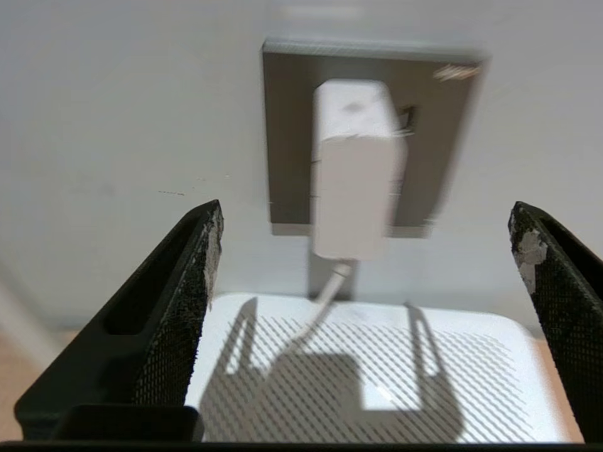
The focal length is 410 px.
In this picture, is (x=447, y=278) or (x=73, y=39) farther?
(x=447, y=278)

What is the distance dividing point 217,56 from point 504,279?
19.9 cm

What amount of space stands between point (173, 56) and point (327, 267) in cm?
13.5

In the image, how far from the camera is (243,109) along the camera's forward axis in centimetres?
18.5

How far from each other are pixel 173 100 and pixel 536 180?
0.177 m

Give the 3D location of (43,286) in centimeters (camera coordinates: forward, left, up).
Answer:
(26.5, 16.0, -3.8)

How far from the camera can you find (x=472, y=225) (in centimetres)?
21.4

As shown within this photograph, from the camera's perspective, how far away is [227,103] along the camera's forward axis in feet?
0.603

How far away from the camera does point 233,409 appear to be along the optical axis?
0.199 m

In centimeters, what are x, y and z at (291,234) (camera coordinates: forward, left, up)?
(22.4, 0.5, -0.5)

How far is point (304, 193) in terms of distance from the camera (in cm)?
20.2

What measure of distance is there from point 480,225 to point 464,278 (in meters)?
0.040

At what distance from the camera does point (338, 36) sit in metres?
0.163

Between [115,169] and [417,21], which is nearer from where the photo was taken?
[417,21]

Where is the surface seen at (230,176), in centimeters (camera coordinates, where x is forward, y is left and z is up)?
(20.6, 3.5, 2.5)

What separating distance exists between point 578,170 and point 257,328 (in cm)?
18.9

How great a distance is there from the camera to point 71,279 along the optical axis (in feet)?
0.851

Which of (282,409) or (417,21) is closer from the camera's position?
(417,21)

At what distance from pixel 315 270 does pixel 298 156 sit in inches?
3.13

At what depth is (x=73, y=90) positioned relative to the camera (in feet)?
0.609

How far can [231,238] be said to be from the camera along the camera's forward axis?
0.231 m

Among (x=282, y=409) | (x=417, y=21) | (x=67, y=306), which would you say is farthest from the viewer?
(x=67, y=306)

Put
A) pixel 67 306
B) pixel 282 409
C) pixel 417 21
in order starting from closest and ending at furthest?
pixel 417 21 < pixel 282 409 < pixel 67 306
